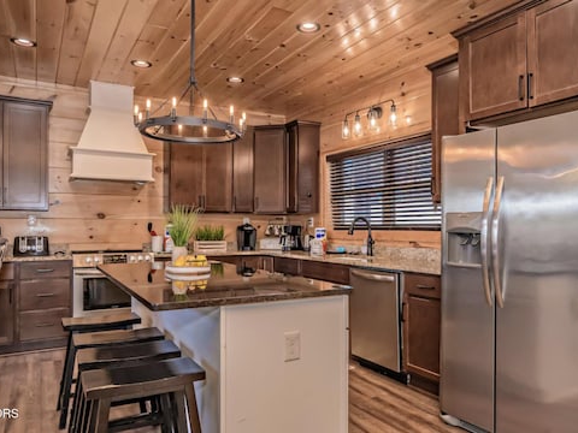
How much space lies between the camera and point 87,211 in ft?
16.9

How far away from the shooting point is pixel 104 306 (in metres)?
4.50

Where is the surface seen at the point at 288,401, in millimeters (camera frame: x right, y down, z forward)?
(-1, 809, 2110)

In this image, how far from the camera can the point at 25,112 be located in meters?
4.63

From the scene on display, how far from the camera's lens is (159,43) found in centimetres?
378

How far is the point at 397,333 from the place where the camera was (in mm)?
3472

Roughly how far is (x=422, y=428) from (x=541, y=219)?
4.51ft

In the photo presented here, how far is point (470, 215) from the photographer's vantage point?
2630 millimetres

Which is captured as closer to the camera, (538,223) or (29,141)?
(538,223)

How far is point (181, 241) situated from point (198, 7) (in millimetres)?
1507

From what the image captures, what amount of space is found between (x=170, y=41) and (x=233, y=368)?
2.71 m

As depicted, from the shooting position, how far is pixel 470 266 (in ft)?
8.62

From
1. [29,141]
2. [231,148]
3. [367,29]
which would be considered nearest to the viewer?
[367,29]

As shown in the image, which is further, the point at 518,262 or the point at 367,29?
the point at 367,29

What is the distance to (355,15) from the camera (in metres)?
3.13

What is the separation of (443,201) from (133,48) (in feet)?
8.97

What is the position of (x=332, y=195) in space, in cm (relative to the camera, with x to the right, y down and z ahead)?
(50, -24, 537)

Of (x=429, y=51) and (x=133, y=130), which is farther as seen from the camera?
(x=133, y=130)

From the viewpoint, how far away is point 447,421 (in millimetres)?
2804

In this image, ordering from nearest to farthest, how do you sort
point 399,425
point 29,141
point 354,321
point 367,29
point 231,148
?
point 399,425 → point 367,29 → point 354,321 → point 29,141 → point 231,148

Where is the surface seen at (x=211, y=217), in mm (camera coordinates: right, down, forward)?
(-909, 7, 5725)

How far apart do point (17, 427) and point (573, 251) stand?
10.1ft

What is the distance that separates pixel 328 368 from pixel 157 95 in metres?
4.01
